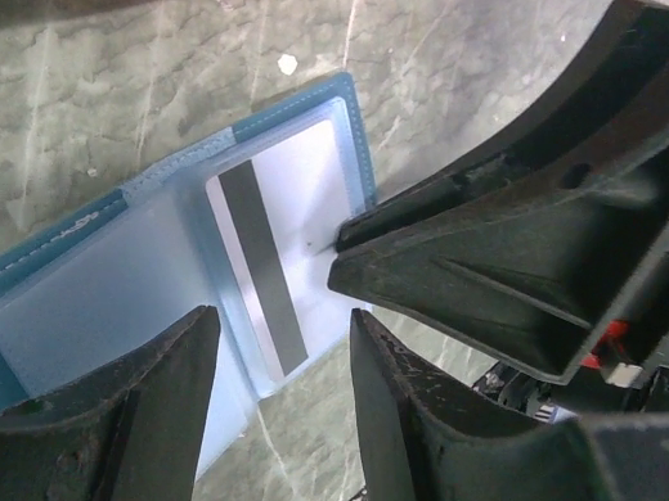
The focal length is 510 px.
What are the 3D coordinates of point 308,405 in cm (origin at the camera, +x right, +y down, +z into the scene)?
(-1.2, 7.0, 22.4)

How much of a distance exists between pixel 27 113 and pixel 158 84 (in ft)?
0.12

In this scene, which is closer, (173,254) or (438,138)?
(173,254)

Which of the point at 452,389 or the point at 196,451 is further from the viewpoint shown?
the point at 196,451

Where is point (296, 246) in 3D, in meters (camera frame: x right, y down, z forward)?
(-0.014, -0.002, 0.178)

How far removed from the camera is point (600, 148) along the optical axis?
13.0 cm

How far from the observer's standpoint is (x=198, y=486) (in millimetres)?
189

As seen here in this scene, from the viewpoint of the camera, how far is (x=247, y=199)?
0.519ft

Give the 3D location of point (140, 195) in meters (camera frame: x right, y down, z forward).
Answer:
(-0.054, -0.015, 0.138)

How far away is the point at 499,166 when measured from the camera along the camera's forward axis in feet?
0.55

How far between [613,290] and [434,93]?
0.13 metres

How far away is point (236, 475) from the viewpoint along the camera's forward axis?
202mm

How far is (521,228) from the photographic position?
5.86 inches

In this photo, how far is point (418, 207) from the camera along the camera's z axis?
177 mm

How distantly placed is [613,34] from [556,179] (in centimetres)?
5.4

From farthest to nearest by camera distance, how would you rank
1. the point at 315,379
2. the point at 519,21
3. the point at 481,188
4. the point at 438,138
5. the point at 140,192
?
the point at 519,21, the point at 438,138, the point at 315,379, the point at 481,188, the point at 140,192

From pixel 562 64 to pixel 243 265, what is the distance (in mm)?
265

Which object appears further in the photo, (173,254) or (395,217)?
(395,217)

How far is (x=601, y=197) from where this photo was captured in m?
0.13

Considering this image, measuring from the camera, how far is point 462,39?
0.24 meters

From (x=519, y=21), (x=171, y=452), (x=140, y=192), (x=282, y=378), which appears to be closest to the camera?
(x=171, y=452)

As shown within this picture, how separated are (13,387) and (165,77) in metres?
0.09

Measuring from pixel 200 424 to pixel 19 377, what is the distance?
0.04 metres
